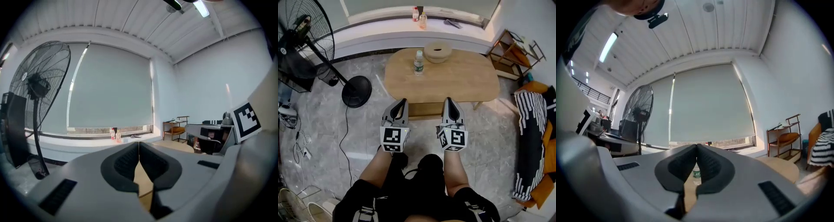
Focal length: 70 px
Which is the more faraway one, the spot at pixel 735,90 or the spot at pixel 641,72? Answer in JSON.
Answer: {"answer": "spot at pixel 641,72"}
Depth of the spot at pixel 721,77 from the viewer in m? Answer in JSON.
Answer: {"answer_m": 1.62}
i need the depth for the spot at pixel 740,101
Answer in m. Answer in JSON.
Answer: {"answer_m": 1.32}
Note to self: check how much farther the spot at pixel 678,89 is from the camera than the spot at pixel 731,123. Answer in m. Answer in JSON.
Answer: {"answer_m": 0.56}
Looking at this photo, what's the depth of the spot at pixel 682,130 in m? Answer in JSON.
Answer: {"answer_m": 1.42}
